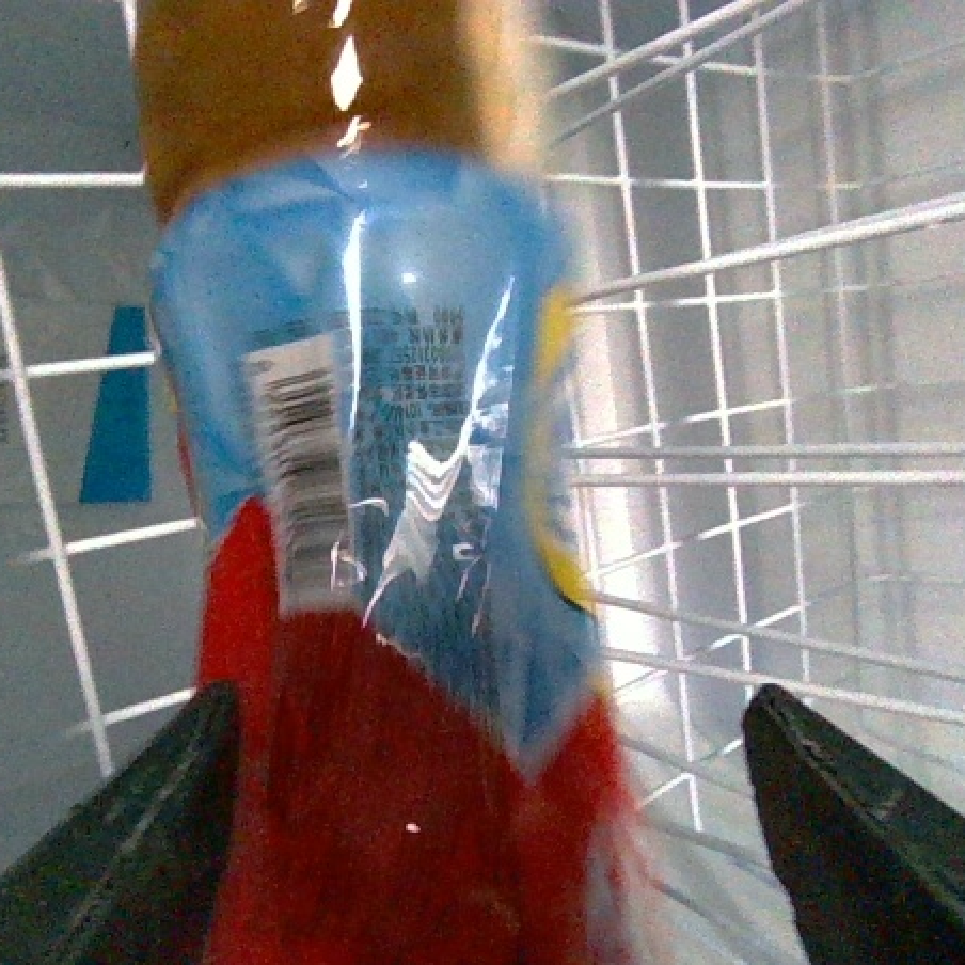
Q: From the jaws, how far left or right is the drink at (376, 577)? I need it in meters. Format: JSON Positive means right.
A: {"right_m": -0.012}
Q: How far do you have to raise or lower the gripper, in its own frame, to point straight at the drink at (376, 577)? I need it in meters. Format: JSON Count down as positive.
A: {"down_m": -0.015}
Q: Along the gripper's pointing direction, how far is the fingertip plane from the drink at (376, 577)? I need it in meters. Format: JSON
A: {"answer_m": 0.006}
